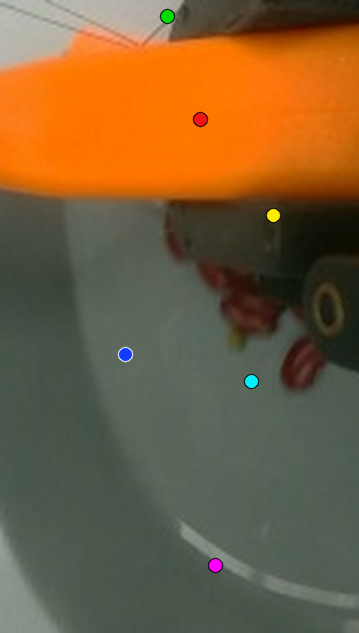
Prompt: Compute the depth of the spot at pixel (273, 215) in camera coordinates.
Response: about 3.0in

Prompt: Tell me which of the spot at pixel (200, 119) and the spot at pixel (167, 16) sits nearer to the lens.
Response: the spot at pixel (200, 119)

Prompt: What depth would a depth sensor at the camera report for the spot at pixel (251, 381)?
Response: about 7.1in

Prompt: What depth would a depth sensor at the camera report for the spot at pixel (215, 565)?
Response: about 7.5in

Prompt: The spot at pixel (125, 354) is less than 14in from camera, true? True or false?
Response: true

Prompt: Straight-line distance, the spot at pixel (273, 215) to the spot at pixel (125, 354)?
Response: about 4.8in

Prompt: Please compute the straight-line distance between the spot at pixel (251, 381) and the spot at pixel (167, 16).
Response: about 3.9in

